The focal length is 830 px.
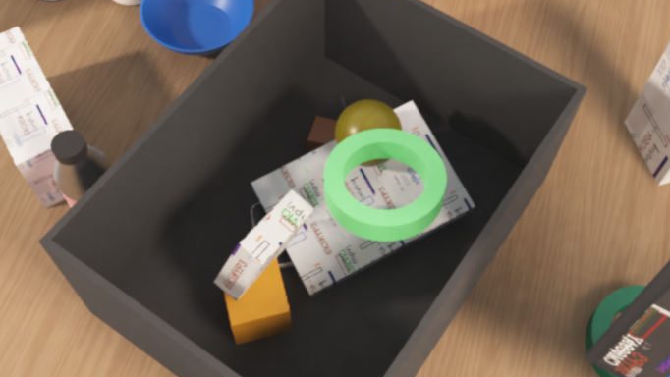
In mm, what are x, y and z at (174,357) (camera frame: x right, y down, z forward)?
(-138, 145, 713)

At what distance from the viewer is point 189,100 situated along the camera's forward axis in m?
0.753

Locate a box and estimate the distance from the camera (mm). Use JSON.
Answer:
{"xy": [21, 107], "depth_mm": 832}

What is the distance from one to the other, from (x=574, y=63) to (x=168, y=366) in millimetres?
579

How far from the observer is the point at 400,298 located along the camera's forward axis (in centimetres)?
83.4

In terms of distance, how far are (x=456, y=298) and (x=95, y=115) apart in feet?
1.538

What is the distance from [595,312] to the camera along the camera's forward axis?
805 millimetres

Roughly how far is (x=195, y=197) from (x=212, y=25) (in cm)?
24.0

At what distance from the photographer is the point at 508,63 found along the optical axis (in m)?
0.785

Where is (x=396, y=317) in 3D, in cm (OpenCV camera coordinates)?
(6.1, 12.9, 82.4)

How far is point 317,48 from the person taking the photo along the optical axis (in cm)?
94.6

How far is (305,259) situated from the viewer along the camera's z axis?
0.819 m

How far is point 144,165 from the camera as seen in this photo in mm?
748

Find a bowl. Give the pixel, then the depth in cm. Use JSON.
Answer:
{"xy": [196, 9], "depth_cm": 101.0}

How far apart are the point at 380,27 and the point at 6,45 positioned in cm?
39.4

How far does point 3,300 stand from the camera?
2.737ft
